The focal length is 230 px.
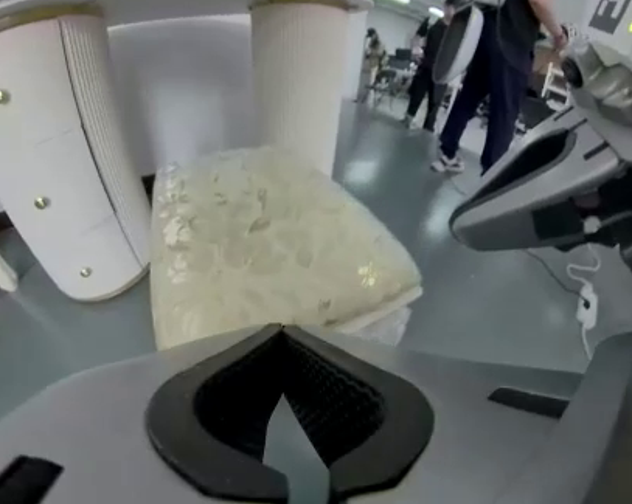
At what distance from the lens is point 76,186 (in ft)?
1.049

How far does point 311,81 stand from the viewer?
0.506 meters

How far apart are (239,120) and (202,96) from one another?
19.7cm

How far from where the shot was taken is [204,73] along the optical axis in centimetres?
67.3

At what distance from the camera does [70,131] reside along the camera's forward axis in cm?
25.8

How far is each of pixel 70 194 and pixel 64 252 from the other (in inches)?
6.36

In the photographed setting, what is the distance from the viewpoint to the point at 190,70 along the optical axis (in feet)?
2.090

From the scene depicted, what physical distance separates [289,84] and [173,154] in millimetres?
639

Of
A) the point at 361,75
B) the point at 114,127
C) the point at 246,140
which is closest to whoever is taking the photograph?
the point at 114,127

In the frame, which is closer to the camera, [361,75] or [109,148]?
[109,148]

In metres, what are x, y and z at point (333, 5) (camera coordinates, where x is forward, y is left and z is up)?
(0.385, -0.070, 0.586)

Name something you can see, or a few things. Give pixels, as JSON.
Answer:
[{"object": "person", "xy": [519, 48]}, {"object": "stool", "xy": [272, 244]}]

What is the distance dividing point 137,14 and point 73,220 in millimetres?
590

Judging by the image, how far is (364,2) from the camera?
39.3 centimetres

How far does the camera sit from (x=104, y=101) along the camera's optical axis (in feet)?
1.001

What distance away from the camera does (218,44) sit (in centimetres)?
62.0

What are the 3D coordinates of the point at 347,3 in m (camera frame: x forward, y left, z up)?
(0.391, -0.108, 0.602)

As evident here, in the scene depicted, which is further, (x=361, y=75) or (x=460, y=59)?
(x=361, y=75)
